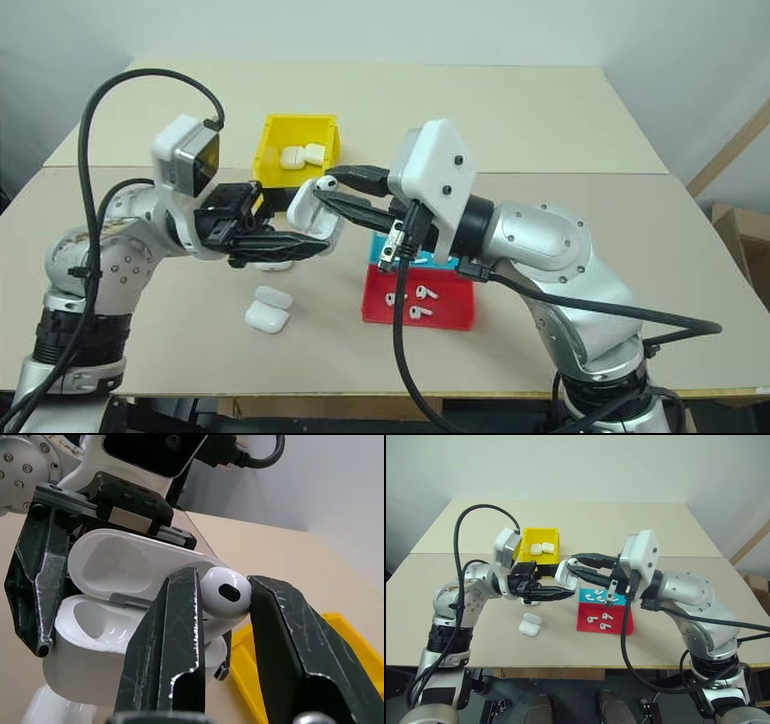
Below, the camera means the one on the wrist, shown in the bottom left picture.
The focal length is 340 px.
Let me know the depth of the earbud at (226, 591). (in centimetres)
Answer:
9.4
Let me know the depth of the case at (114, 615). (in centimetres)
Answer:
11.1
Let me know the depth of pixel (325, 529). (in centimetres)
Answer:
86.4
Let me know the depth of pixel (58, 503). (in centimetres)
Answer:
13.8
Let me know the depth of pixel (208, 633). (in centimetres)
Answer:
10.2
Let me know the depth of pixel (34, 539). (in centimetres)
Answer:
12.3
